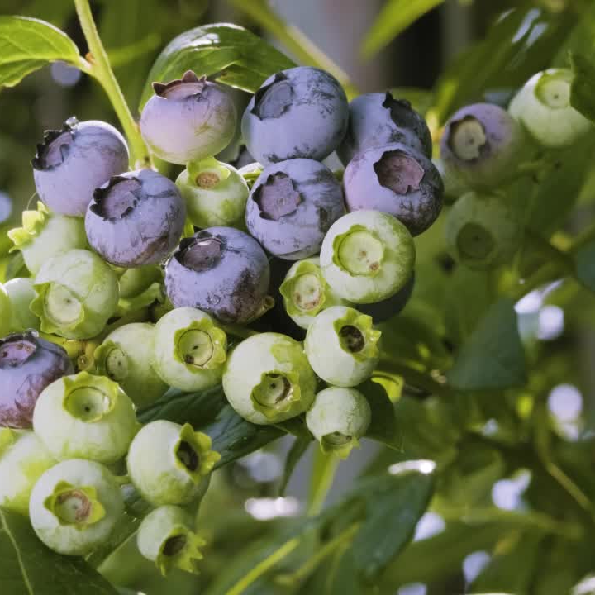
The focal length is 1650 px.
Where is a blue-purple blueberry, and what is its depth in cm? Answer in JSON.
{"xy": [219, 275], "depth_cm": 22.7}
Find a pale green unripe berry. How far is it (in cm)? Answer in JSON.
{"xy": [85, 418], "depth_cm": 22.3}
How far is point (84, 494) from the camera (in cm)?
22.1
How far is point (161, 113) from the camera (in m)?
0.241
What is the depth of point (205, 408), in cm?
24.8
